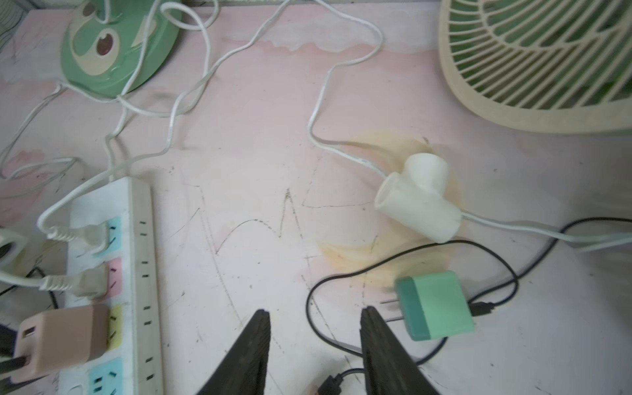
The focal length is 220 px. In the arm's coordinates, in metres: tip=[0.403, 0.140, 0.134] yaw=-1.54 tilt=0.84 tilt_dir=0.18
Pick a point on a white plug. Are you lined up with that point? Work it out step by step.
White plug: pixel (86, 236)
Where the gripper would land if it went straight down: (334, 301)
Error right in the image ≈ -0.236 m
Error up in the image ≈ 0.053 m
Image right, in the arm's axes = (cos(yaw), sin(yaw)) = (cos(-1.54), sin(-1.54)) = (0.031, -1.000)
Image up, in the arm's axes = (-sin(yaw), cos(yaw)) = (1.000, 0.031)
Move = error right * image right + error up * image up = -0.236 * (0.031, -1.000) + 0.053 * (1.000, 0.031) = (0.046, 0.238) m
Goal = tip + move = (0.403, 0.140) + (0.046, 0.238) = (0.449, 0.378) m
Length of the move = sqrt(0.046^2 + 0.238^2) = 0.242 m
Lined up (within 0.02 m)? 0.242 >= 0.02, so no
